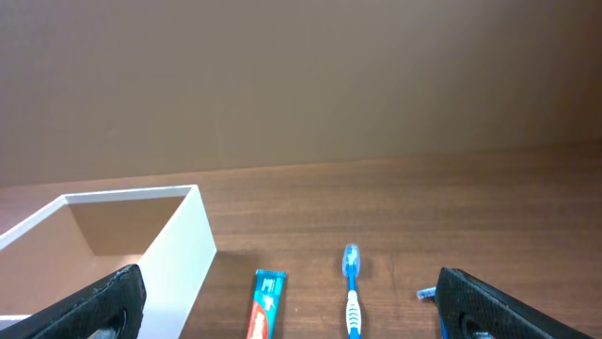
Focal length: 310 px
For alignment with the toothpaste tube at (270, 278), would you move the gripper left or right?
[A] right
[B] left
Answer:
B
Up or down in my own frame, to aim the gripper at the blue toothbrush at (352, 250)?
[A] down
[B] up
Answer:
A
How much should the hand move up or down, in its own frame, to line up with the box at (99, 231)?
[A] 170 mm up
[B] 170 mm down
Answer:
B
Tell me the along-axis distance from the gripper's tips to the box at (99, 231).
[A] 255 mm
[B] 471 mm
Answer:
A
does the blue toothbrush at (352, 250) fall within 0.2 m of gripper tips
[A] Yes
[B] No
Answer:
B
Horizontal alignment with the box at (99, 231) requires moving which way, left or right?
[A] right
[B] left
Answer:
B
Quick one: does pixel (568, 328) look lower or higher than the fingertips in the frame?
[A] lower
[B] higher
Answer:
A
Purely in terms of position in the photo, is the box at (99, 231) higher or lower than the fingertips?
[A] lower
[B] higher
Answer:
B
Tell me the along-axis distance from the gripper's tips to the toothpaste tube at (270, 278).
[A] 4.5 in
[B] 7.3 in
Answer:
B
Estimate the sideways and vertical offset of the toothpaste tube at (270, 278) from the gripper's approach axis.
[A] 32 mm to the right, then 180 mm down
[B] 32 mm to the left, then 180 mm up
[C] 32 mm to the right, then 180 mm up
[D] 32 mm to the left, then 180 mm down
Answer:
D
